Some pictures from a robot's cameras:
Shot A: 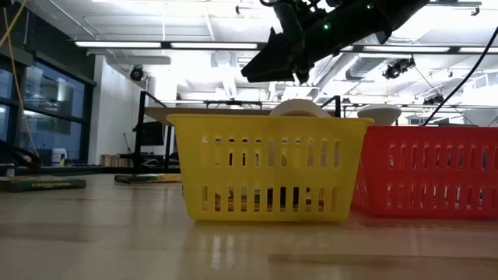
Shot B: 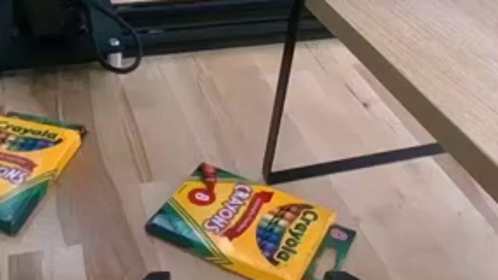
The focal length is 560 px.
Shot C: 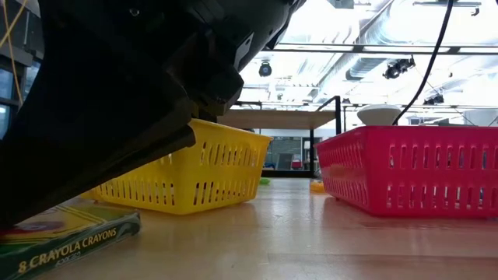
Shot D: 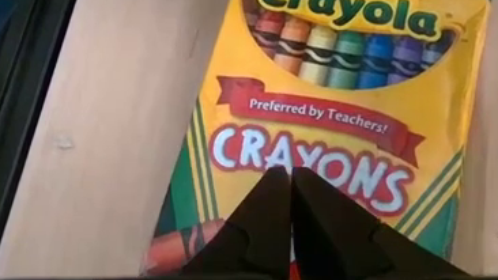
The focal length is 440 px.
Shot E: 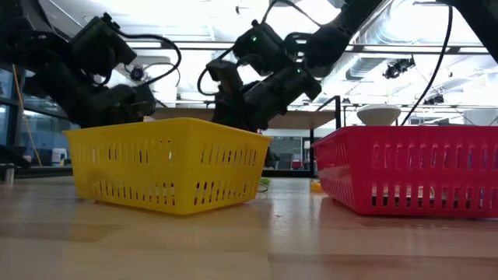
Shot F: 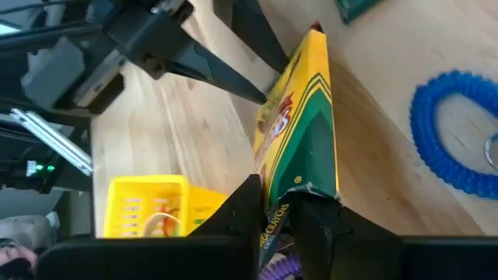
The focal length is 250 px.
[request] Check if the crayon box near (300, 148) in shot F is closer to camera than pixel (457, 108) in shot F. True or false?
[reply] true
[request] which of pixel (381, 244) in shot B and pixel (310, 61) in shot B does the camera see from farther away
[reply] pixel (310, 61) in shot B
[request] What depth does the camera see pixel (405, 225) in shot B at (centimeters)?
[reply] 37.4 cm
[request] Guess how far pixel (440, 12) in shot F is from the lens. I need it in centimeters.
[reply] 12.4 cm
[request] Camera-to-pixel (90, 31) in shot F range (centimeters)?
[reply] 12.4 cm
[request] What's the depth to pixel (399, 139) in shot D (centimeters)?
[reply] 11.2 cm
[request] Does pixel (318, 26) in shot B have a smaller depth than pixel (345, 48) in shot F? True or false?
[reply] false
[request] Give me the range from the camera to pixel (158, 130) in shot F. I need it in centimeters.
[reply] 29.5 cm
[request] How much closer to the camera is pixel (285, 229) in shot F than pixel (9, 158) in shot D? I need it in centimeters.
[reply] 3.5 cm
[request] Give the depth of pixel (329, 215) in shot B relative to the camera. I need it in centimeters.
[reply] 36.1 cm
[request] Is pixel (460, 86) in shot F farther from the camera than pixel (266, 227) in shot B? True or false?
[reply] false
